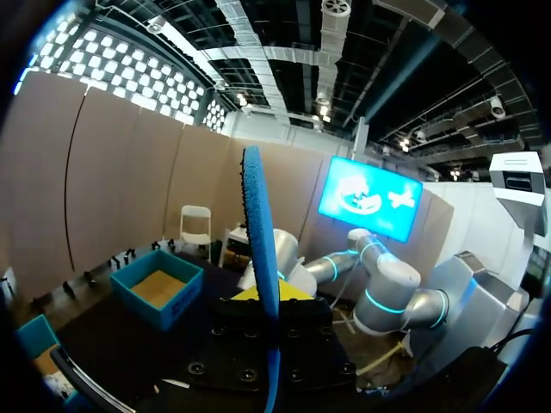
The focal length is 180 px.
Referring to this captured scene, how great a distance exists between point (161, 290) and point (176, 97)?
5.74 metres

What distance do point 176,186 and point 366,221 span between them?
8.035ft

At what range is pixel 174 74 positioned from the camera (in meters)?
3.62

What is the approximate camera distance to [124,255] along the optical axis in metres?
1.74

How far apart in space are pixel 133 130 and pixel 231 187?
161.5 cm

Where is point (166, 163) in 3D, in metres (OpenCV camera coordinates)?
(-1.436, -0.638, 2.069)

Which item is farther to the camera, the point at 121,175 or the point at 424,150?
the point at 424,150

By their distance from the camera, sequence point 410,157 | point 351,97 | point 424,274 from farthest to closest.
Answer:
1. point 410,157
2. point 351,97
3. point 424,274

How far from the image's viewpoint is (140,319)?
493 mm

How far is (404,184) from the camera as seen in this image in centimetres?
147.9

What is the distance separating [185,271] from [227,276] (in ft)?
1.00

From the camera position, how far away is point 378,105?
3499 mm

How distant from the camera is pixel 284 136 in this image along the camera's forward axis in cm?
692.5

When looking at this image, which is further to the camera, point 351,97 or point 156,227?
point 351,97

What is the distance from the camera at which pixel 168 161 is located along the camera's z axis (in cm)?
209.0

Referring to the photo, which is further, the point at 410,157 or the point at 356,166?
the point at 410,157

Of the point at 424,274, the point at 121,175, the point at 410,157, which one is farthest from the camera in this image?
the point at 410,157

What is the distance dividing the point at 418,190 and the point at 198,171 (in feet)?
9.15

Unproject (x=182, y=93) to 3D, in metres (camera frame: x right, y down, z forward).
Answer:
(-2.900, -3.704, 4.316)

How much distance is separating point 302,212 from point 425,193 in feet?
5.75

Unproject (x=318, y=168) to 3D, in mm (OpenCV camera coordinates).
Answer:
(563, -547, 2246)

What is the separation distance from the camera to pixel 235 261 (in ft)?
6.53

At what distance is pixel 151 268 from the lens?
31.07 inches
